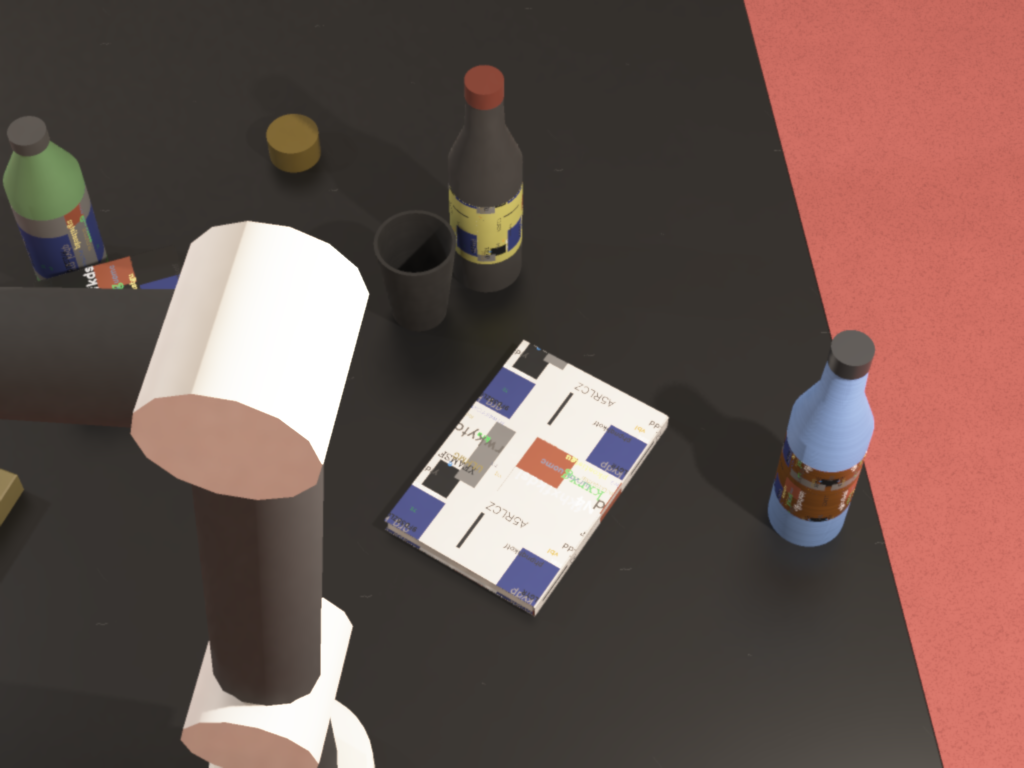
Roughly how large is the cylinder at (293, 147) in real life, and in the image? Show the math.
Real size: about 5.3 cm
Opposite edges: (289, 114), (297, 171)
Apparent size = sqrt((297 - 289)^2 + (171 - 114)^2) = 58 px
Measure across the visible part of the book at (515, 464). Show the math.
Real size: about 14.1 cm
Opposite edges: (458, 425), (599, 523)
Apparent size = sqrt((599 - 458)^2 + (523 - 425)^2) = 172 px
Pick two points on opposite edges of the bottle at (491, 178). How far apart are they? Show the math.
Real size: about 5.9 cm
Opposite edges: (448, 178), (522, 178)
Apparent size = 522 - 448 = 74 px
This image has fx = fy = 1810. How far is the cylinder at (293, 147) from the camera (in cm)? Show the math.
Distance from the camera = focal length * real size / apparent size = 1810 * 5.3 / 58 = 165.4 cm
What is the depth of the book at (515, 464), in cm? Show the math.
Distance from the camera = focal length * real size / apparent size = 1810 * 14.1 / 172 = 148.4 cm
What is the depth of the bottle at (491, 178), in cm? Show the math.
Distance from the camera = focal length * real size / apparent size = 1810 * 5.9 / 74 = 144.3 cm
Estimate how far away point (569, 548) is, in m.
1.389
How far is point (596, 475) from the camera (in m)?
1.424
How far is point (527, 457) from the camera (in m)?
1.433
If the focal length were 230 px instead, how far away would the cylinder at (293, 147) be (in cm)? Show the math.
Distance from the camera = focal length * real size / apparent size = 230 * 5.3 / 58 = 21.0 cm
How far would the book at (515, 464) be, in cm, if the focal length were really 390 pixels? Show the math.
Distance from the camera = focal length * real size / apparent size = 390 * 14.1 / 172 = 32.0 cm
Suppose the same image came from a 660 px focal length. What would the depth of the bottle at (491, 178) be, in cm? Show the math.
Distance from the camera = focal length * real size / apparent size = 660 * 5.9 / 74 = 52.6 cm
